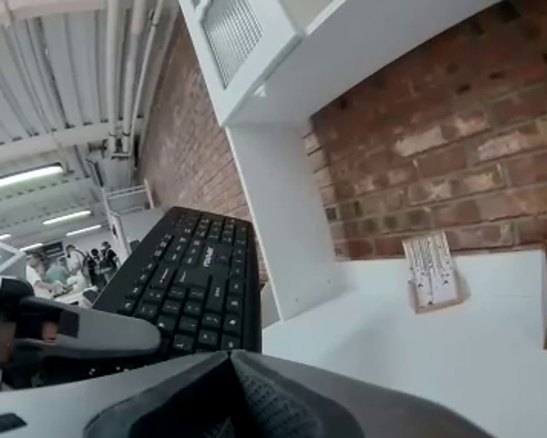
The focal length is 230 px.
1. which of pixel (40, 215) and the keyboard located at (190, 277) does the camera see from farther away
pixel (40, 215)
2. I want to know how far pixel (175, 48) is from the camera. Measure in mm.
1413 mm
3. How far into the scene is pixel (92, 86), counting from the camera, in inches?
73.9 in
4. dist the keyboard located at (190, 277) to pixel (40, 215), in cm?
486.8 cm
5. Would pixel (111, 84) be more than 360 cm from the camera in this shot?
no
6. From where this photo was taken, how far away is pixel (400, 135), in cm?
53.7 cm
